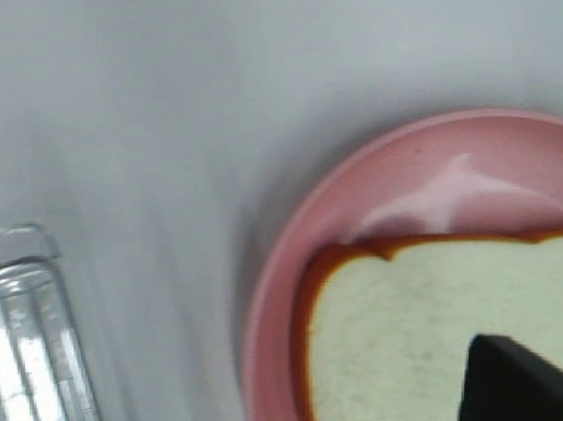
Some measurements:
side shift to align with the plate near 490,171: Right by 12 cm.
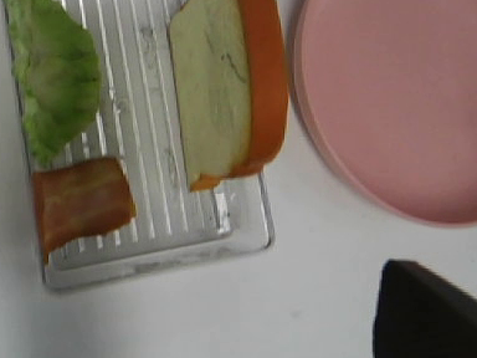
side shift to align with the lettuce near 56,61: Left by 6 cm.
